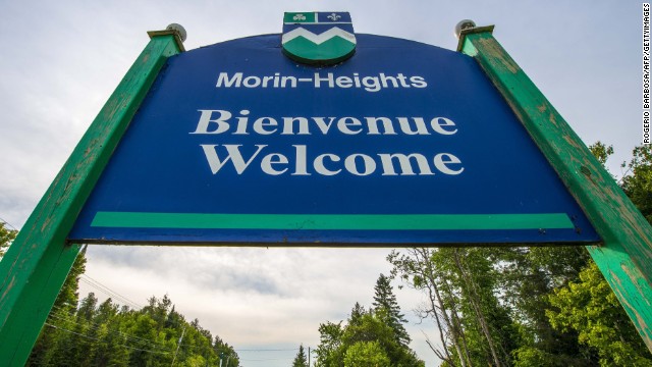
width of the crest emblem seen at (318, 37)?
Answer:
0.46 m
